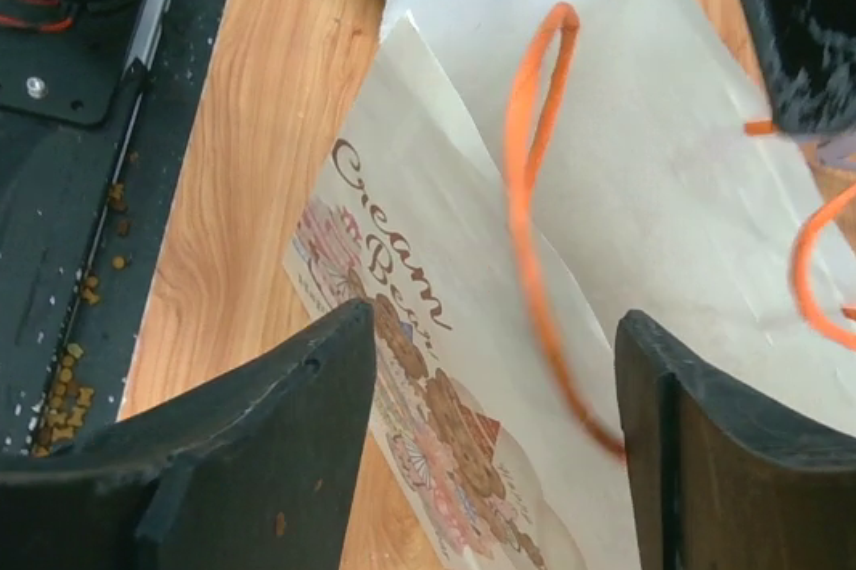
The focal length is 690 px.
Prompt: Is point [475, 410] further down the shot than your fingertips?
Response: Yes.

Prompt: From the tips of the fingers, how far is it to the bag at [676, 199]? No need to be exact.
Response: Approximately 16 centimetres.

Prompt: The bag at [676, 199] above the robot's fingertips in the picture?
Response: Yes.

